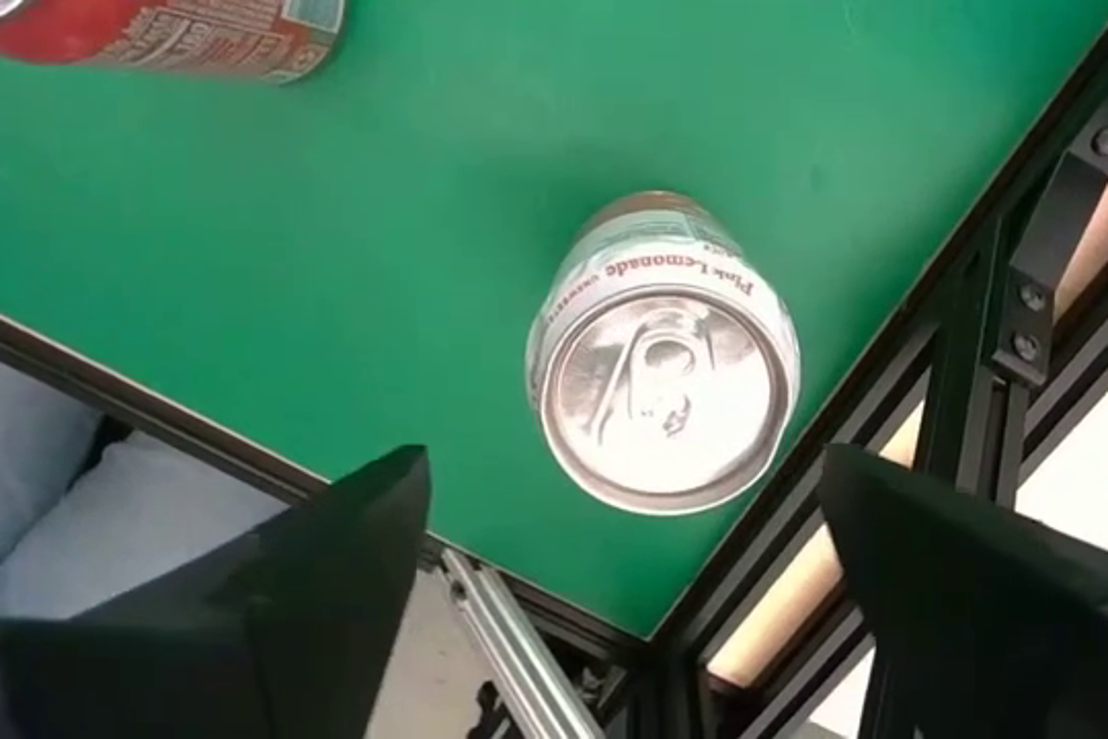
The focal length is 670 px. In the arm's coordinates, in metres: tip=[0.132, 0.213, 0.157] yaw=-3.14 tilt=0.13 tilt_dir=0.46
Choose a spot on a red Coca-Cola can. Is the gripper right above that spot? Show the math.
Red Coca-Cola can: pixel (263, 40)
Where the gripper would land: (646, 380)
Offset right in the picture ≈ -0.115 m
Offset up in the picture ≈ 0.068 m
Picture right, in the arm's axes = (cos(yaw), sin(yaw)) = (cos(-3.14), sin(-3.14)) = (-1.000, -0.002)
Picture up, in the arm's axes = (-sin(yaw), cos(yaw)) = (0.002, -1.000)
Move = offset right × picture right + offset up × picture up = -0.115 × (-1.000, -0.002) + 0.068 × (0.002, -1.000) = (0.115, -0.068) m
New position = tip + move = (0.132, 0.213) + (0.115, -0.068) = (0.247, 0.145) m
Distance to move = √(0.115² + (-0.068)²) = 0.134 m
Lined up (within 0.02 m)? 0.134 ≥ 0.02, so no
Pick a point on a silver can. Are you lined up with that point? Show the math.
Silver can: pixel (659, 345)
Where the gripper would land: (646, 380)
Offset right in the picture ≈ 0.002 m
Offset up in the picture ≈ 0.007 m
Picture right, in the arm's axes = (cos(yaw), sin(yaw)) = (cos(-3.14), sin(-3.14)) = (-1.000, -0.002)
Picture up, in the arm's axes = (-sin(yaw), cos(yaw)) = (0.002, -1.000)
Move = offset right × picture right + offset up × picture up = 0.002 × (-1.000, -0.002) + 0.007 × (0.002, -1.000) = (-0.002, -0.007) m
New position = tip + move = (0.132, 0.213) + (-0.002, -0.007) = (0.130, 0.206) m
Distance to move = √((-0.002)² + (-0.007)²) = 0.007 m
Lined up (within 0.02 m)? 0.007 < 0.02, so yes
